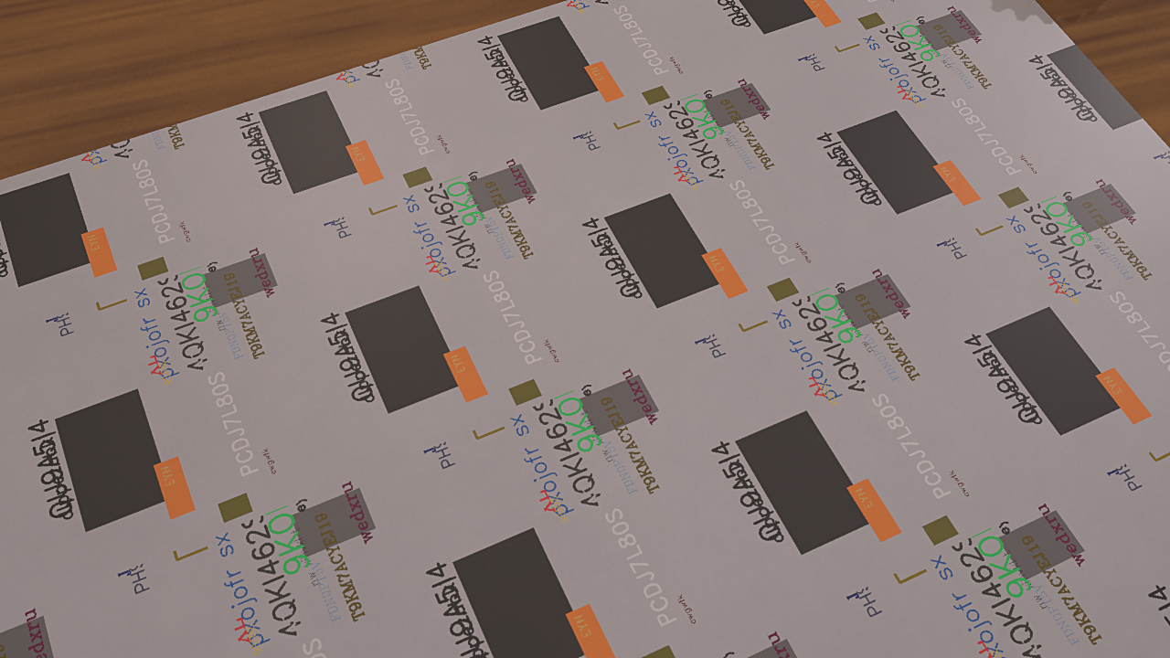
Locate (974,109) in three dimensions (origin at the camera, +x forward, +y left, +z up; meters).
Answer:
(0.247, -0.080, 0.045)

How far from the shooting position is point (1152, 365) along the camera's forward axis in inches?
8.51

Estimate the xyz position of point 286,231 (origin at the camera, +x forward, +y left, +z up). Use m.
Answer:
(0.227, 0.056, 0.018)

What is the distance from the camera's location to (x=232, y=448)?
0.204 meters

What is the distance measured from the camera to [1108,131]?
24.4 centimetres

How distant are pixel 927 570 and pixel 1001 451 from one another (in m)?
0.027

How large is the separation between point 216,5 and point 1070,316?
184 mm

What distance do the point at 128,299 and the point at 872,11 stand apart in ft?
0.535

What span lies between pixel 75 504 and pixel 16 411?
0.071 feet

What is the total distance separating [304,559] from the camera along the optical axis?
0.194 metres

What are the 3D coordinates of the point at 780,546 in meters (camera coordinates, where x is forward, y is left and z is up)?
(0.197, -0.032, -0.036)

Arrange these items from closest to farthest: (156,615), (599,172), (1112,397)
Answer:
(156,615) < (1112,397) < (599,172)

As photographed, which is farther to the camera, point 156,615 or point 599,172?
point 599,172

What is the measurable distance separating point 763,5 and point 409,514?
5.35 inches

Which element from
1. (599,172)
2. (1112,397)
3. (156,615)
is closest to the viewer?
(156,615)

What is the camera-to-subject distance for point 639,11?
0.259 metres

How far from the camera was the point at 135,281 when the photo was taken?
0.723 feet

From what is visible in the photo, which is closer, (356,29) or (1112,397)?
(1112,397)

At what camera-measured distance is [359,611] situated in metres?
0.190

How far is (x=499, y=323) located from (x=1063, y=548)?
0.337 feet

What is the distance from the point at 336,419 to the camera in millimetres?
207

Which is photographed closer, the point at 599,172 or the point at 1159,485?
the point at 1159,485

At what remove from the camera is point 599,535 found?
0.647 ft
